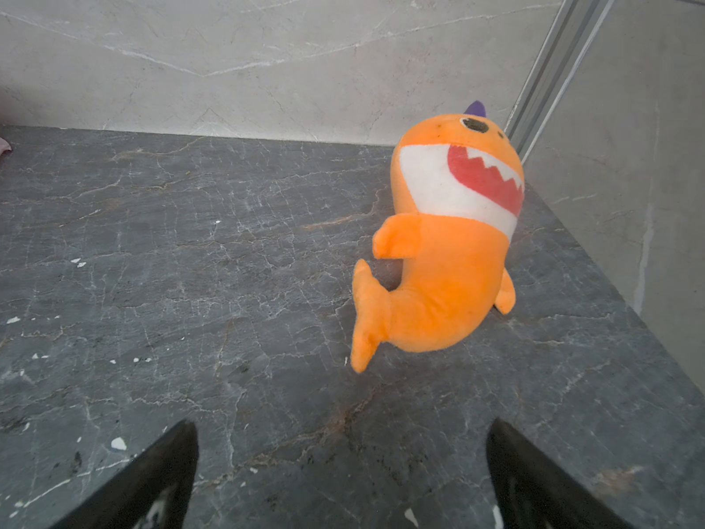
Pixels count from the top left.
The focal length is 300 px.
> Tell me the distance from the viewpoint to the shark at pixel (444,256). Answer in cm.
20.3cm
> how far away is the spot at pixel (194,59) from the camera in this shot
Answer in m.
0.353m
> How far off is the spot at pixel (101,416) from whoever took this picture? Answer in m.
0.167m
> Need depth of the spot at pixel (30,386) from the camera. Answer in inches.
6.8in
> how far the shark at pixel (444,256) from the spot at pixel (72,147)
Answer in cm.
42.7cm
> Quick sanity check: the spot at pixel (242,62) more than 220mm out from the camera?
yes
